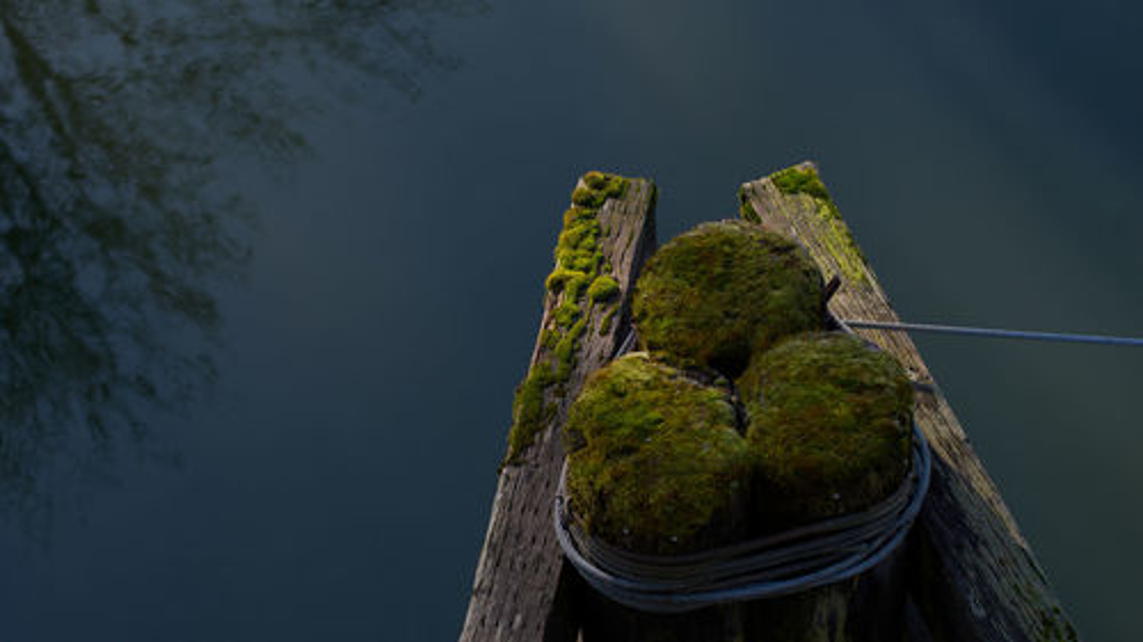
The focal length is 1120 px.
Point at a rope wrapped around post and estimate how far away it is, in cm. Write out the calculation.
Position in the image: (750, 556)
Edges: (581, 574), (915, 519)
Apparent size = √((915 − 581)² + (574 − 519)²) = 338 px
Physical size ≈ 57.0 cm
Distance from the camera = focal length × physical size / apparent size = 1120 × 57.0 / 338 = 188.9 cm
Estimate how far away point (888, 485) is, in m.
1.925
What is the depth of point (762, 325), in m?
2.156
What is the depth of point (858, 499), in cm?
189.2
